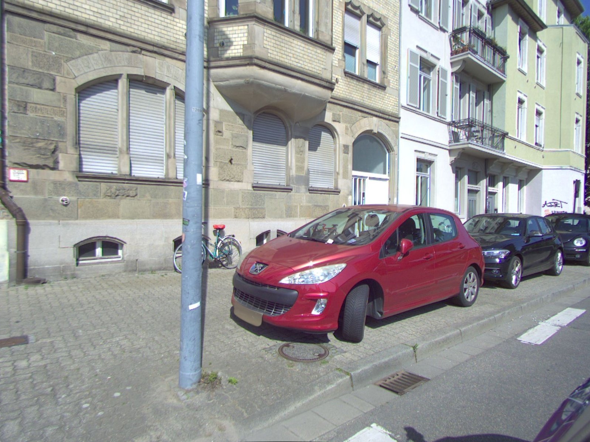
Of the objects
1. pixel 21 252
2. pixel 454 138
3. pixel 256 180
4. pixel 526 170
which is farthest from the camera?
pixel 526 170

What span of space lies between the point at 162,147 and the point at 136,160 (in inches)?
24.5

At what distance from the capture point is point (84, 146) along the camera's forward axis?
6565 millimetres

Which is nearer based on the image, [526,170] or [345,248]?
[345,248]

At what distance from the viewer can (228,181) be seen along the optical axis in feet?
27.4

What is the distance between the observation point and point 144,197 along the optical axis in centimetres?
712

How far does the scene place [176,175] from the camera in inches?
304

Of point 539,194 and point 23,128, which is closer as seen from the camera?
point 23,128

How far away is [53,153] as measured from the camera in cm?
607

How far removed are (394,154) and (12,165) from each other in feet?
34.6

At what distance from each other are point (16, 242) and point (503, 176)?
814 inches

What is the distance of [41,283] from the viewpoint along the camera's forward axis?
19.0 ft

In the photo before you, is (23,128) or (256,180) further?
(256,180)

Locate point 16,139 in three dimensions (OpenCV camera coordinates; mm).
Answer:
(-4473, -1264, 5744)

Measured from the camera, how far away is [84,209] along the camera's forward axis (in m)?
6.44

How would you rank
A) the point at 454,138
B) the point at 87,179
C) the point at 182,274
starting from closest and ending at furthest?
the point at 87,179, the point at 182,274, the point at 454,138

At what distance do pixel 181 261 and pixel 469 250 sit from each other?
540 centimetres

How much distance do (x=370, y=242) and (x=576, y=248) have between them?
966 centimetres

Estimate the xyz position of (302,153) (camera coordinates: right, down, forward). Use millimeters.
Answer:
(210, -1747, 9812)

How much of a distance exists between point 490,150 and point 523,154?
13.8 ft

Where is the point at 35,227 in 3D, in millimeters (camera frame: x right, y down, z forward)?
(-4283, 102, 5938)

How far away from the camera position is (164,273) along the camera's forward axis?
719 centimetres

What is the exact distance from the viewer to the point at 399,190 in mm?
12851
